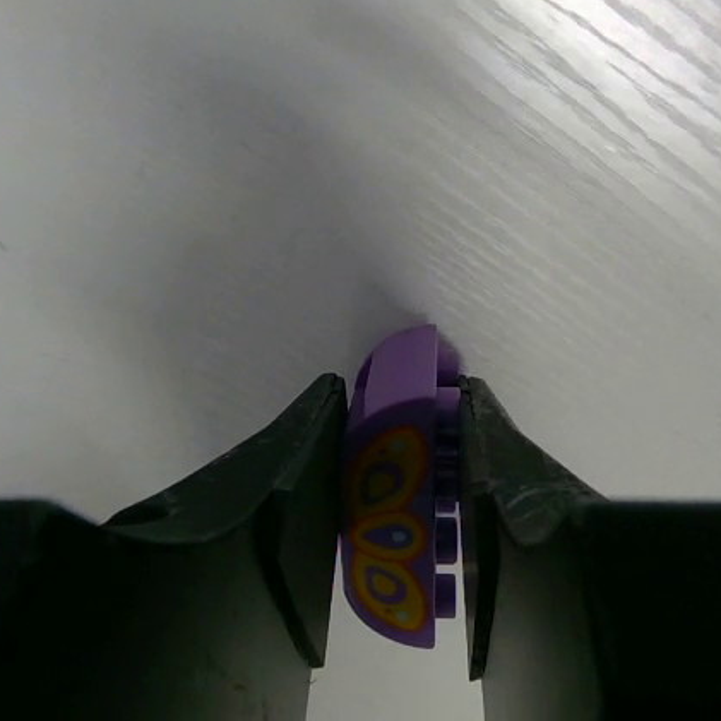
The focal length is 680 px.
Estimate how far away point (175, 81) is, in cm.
13.2
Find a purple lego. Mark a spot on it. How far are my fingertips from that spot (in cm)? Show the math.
Where the fingertips would meet: at (403, 392), depth ~ 14.9 cm
Purple lego: at (399, 456), depth ~ 12.0 cm
Forward = object depth - fingertip depth = 12.0 - 14.9 = -2.9 cm
Right of the fingertips ~ 0.0 cm
Down from the fingertips ~ 0.8 cm
Straight-line distance = sqrt(forward**2 + right**2 + down**2) = sqrt((-2.9)**2 + 0.0**2 + 0.8**2) = 3.0 cm
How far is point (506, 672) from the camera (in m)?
0.068
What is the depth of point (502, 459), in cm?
9.5
